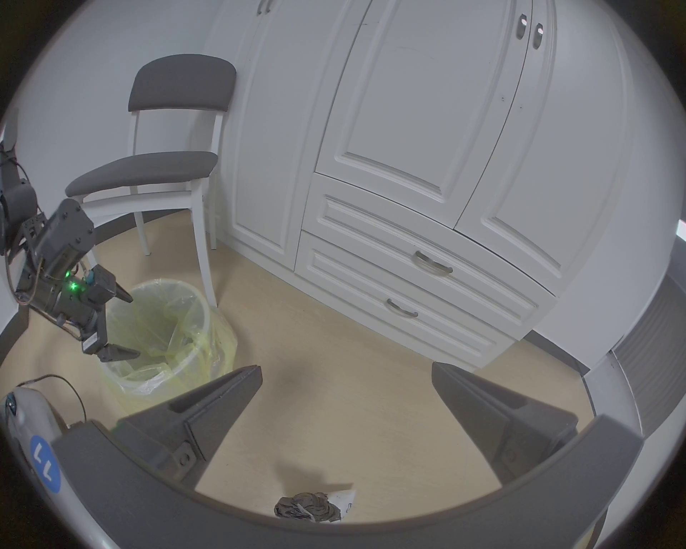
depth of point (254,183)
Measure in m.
Estimated at 0.574 metres.
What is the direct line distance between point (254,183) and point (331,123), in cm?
~34.1 centimetres
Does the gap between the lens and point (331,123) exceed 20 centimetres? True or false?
true
